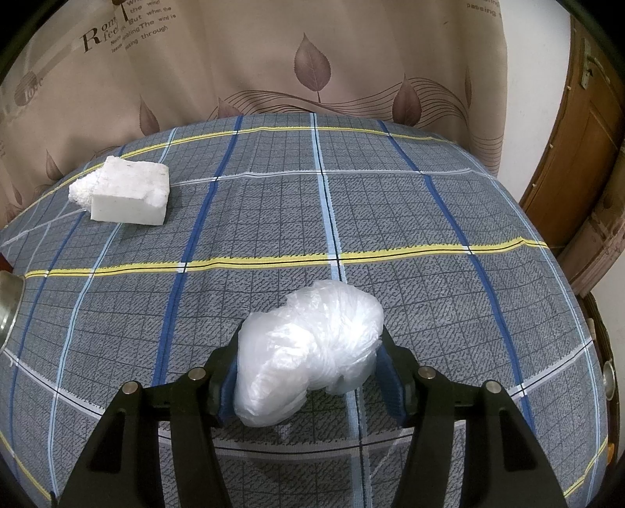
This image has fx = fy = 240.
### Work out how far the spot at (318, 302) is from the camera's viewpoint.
97mm

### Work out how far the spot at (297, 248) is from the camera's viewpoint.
159mm

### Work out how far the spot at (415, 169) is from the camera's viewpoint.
226mm

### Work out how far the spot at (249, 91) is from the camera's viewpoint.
277mm

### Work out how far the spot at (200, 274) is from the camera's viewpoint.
145mm

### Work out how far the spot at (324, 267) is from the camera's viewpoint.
149mm

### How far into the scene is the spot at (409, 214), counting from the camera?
178mm

